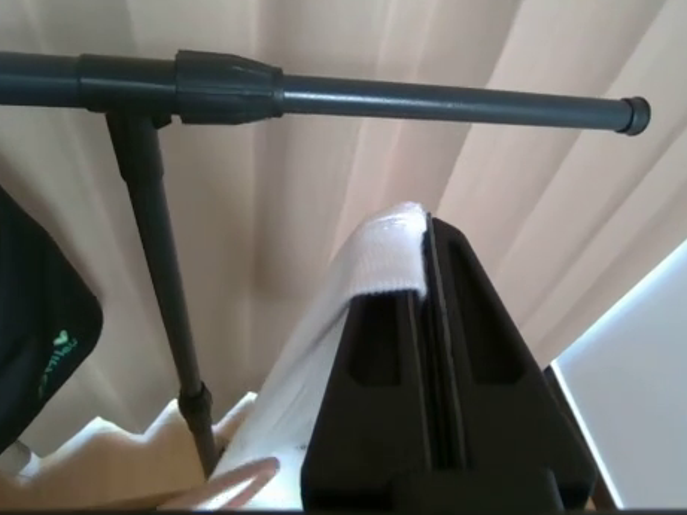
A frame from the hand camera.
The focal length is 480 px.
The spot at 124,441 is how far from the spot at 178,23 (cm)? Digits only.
113.7
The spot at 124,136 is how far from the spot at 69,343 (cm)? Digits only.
55.6
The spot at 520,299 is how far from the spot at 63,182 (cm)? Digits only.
90.7
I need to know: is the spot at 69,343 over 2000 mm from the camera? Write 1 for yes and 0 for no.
0
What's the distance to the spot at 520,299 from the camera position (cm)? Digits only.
109.3
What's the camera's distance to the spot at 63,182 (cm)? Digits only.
61.1
